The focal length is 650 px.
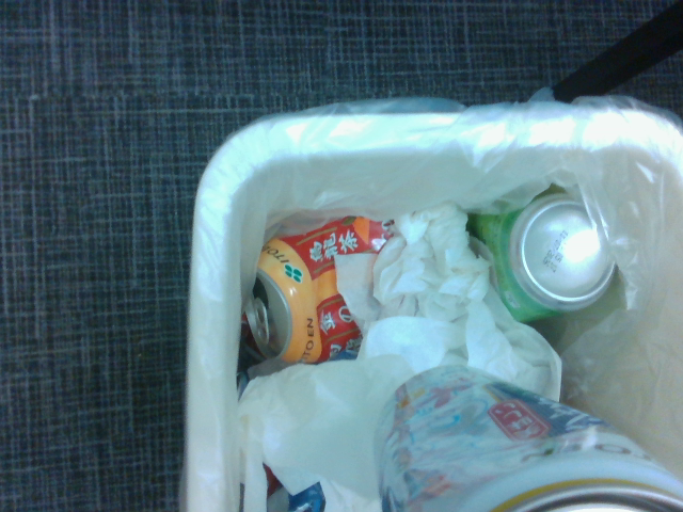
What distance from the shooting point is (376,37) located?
368mm

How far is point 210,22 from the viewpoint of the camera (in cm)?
35.1
